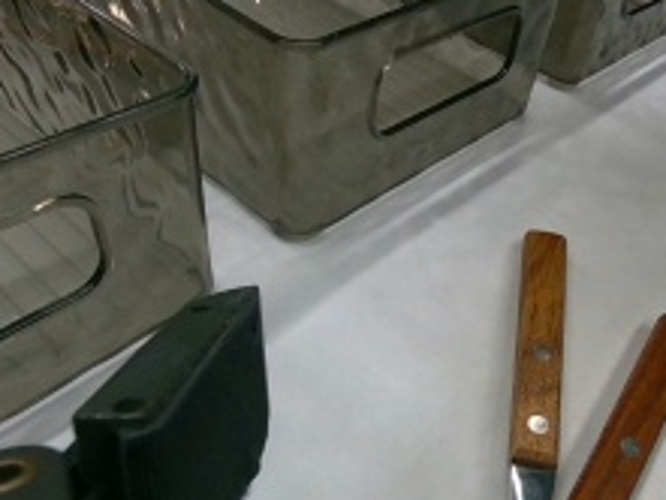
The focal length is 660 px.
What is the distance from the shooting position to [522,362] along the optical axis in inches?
7.50

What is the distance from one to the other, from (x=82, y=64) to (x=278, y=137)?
0.202 feet

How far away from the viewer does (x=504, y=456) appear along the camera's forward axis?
0.179 m

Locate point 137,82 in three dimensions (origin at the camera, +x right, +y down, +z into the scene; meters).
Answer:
(-0.053, -0.046, 0.193)

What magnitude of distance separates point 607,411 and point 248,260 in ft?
0.422

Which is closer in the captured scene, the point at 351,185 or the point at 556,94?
the point at 351,185

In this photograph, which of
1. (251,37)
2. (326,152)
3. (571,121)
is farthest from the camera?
(571,121)

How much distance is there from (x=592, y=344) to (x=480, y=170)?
98 mm

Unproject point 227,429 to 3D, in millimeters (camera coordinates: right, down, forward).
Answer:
(-13, 22, 84)

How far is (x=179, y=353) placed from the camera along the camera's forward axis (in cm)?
8.0

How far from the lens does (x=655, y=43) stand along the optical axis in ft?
1.242

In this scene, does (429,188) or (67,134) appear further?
(429,188)

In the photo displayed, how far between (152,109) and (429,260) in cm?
11.3

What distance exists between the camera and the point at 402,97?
0.308 m

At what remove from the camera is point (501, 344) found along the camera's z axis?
0.209 meters

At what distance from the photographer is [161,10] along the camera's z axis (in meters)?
0.228

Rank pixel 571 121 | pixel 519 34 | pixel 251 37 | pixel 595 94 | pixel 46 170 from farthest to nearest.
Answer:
pixel 595 94 → pixel 571 121 → pixel 519 34 → pixel 251 37 → pixel 46 170

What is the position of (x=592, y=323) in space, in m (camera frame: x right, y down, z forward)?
(0.090, 0.026, 0.217)

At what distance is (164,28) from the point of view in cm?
23.3

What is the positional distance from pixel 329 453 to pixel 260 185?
0.322 feet

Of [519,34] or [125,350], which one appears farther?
[519,34]

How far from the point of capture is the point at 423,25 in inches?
8.50
